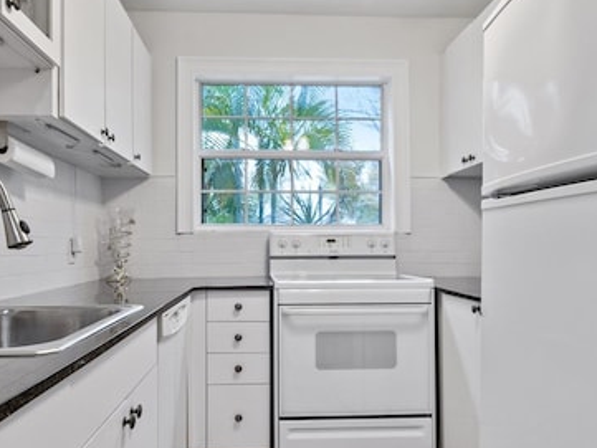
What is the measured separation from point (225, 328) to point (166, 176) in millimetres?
1108

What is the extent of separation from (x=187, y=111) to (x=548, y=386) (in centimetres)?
256

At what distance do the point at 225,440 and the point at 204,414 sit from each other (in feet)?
0.56

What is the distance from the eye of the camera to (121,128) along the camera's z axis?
7.14 ft

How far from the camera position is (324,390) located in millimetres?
2242

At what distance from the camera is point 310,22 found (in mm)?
3029

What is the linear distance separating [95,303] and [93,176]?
1300 millimetres

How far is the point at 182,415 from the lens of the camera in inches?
81.4

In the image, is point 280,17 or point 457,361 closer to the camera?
point 457,361

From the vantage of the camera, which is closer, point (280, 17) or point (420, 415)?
point (420, 415)

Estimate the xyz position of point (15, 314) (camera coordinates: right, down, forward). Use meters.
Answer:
(-0.88, 0.29, 1.44)

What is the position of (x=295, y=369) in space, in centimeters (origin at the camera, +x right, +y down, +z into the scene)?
(-2, 70, 224)

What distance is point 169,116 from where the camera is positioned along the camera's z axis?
9.67 feet

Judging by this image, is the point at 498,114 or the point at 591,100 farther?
the point at 498,114

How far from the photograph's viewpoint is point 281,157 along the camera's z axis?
10.2 feet

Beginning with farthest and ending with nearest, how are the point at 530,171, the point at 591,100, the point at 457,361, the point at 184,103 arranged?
the point at 184,103 → the point at 457,361 → the point at 530,171 → the point at 591,100

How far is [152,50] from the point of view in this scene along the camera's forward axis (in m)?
2.94

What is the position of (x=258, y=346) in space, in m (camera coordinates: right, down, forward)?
(-0.20, 0.62, 2.34)

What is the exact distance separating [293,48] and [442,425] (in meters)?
2.33

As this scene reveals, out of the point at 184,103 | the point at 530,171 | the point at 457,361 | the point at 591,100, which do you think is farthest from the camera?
the point at 184,103

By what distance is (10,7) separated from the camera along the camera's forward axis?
1.22 metres

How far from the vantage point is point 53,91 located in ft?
4.93

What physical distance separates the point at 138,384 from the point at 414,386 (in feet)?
4.74
